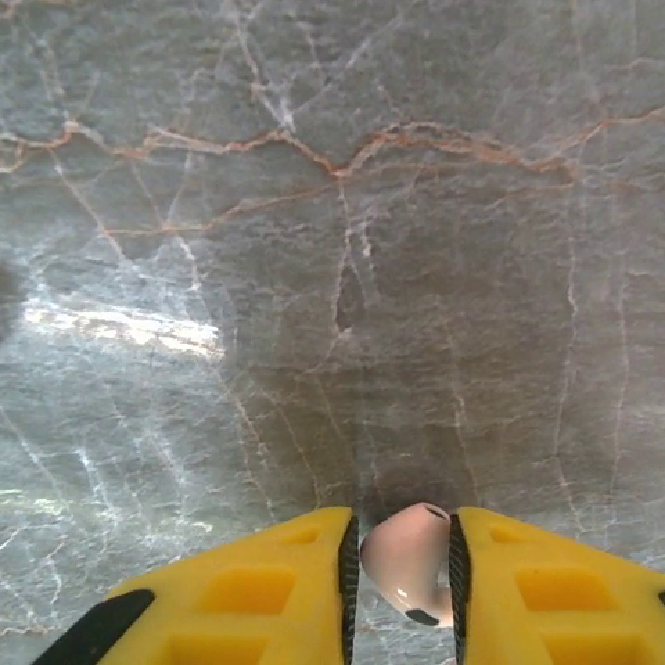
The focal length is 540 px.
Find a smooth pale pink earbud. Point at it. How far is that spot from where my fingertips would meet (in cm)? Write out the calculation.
Where the fingertips would meet: at (406, 531), depth ≈ 9.3 cm
Smooth pale pink earbud: at (403, 553), depth ≈ 8.9 cm
Ahead = object depth - fingertip depth = 8.9 - 9.3 = -0.4 cm
Right of the fingertips ≈ 0.0 cm
Down from the fingertips ≈ 0.2 cm
Straight-line distance = sqrt(ahead^2 + right^2 + down^2) = sqrt((-0.4)^2 + 0.0^2 + 0.2^2) = 0.4 cm
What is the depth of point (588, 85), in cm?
6.7
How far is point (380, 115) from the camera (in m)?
0.07
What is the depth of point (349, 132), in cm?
6.8
